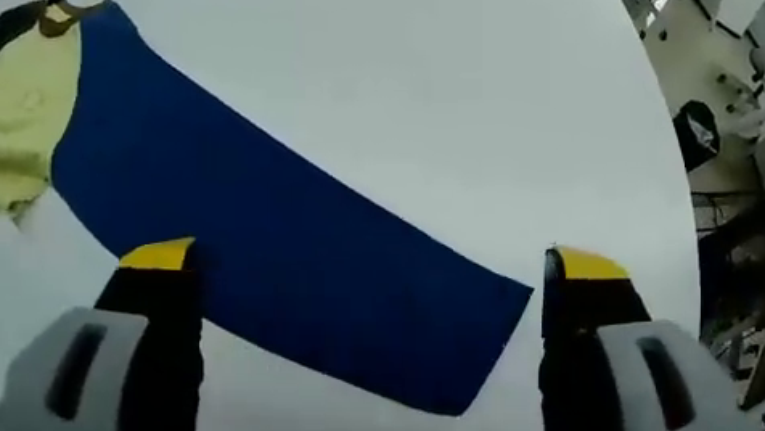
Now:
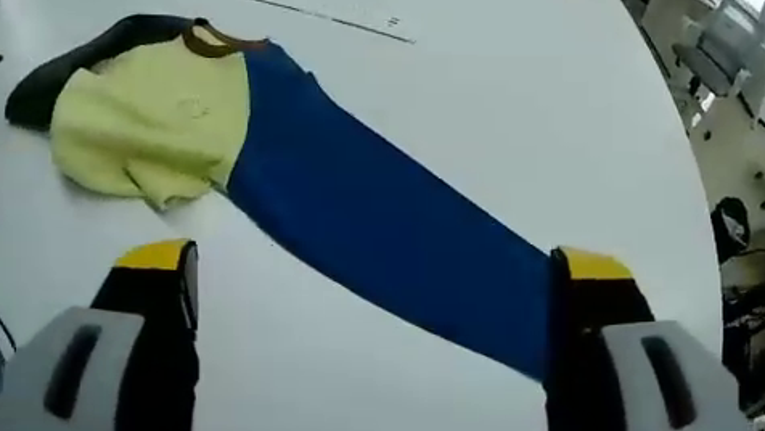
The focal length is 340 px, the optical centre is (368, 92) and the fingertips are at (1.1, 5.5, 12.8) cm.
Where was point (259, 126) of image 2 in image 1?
[84, 104]
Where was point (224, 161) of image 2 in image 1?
[44, 153]
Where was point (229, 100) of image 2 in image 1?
[62, 81]
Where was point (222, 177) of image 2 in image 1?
[47, 172]
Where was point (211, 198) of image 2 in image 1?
[46, 196]
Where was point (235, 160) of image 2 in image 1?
[53, 149]
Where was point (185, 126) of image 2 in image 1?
[24, 122]
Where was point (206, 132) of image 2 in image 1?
[38, 124]
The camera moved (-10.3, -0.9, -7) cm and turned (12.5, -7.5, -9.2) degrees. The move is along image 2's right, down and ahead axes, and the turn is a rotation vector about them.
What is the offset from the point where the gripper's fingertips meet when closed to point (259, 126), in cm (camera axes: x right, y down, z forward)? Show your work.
In image 1: (84, 104)
Lens distortion: too large to triangulate
Depth ≈ 29.4 cm
Right of the camera ≈ -9.8 cm
Down from the camera ≈ 3.0 cm
From the fingertips = (right, down, depth) - fingertips = (-9.8, 3.0, 29.4) - (1.1, 5.5, 12.8) = (-10.9, -2.5, 16.6) cm
Between the fingers? no
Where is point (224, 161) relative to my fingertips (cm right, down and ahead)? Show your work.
In image 1: (44, 153)
Lens distortion: too large to triangulate
Depth ≈ 24.5 cm
Right of the camera ≈ -11.3 cm
Down from the camera ≈ 5.4 cm
From the fingertips = (right, down, depth) - fingertips = (-11.3, 5.4, 24.5) - (1.1, 5.5, 12.8) = (-12.4, -0.1, 11.7) cm
Between the fingers? no
